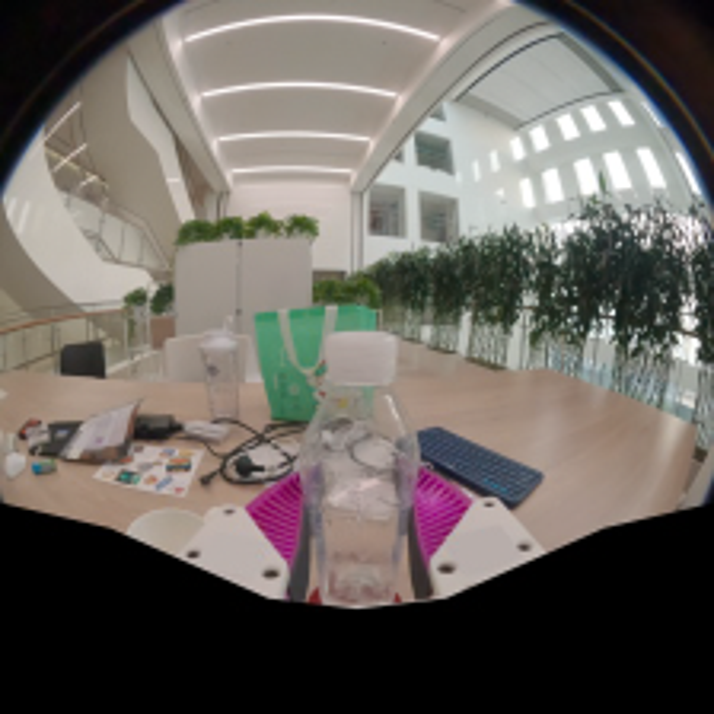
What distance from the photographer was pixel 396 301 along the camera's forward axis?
4503 millimetres

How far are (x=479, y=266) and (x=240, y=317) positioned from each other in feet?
8.538

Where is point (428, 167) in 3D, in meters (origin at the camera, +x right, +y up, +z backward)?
(1.828, 4.918, -5.886)

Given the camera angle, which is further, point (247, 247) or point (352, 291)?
point (352, 291)

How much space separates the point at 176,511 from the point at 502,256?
9.774 feet

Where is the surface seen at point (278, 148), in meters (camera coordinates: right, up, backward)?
(-1.979, 5.134, -5.236)

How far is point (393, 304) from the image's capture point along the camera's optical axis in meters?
4.632

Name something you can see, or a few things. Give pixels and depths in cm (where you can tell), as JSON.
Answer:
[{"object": "tall green container", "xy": [291, 358], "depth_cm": 59.3}, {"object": "clear plastic cup", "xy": [218, 371]}, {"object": "pale wooden bench", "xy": [591, 431]}, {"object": "white screw cap", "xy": [361, 358]}, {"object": "dark blue flat notebook-like slab", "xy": [482, 470], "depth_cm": 39.6}]

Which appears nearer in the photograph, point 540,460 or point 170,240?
point 540,460

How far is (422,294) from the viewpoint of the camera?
3954mm

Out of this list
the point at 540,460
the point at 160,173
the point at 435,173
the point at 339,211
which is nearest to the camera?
the point at 540,460

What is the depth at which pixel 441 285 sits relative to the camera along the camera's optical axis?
3.451 metres

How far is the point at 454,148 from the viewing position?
206.53 inches

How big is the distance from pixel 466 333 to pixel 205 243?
122.57 inches

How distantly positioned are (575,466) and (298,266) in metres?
2.810

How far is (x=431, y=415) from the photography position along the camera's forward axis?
0.680m

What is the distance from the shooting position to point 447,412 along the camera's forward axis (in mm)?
705

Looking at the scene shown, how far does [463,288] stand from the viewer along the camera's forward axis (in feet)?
10.098
